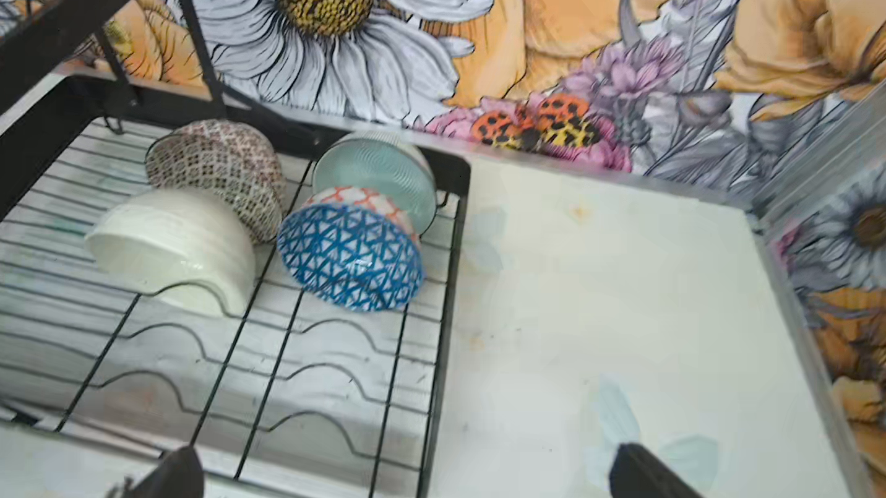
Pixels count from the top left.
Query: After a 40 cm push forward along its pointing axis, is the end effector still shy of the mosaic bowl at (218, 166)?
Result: no
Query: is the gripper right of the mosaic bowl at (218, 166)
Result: yes
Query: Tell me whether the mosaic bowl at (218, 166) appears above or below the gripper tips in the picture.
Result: above
